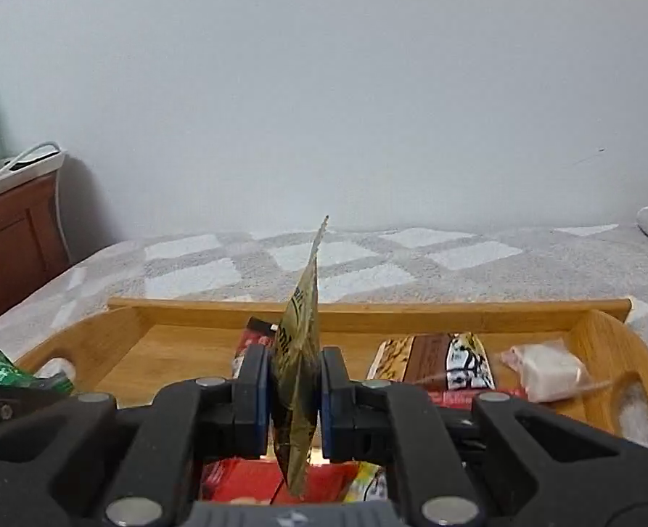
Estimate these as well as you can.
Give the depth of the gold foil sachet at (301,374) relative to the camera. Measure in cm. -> About 11.2cm.
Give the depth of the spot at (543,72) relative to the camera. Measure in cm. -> About 53.0cm.
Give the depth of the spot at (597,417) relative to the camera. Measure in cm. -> About 24.3cm.
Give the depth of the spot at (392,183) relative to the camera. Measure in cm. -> About 62.4cm.
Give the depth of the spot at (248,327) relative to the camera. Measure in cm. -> About 35.1cm.
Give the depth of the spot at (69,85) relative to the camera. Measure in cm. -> About 67.4cm.
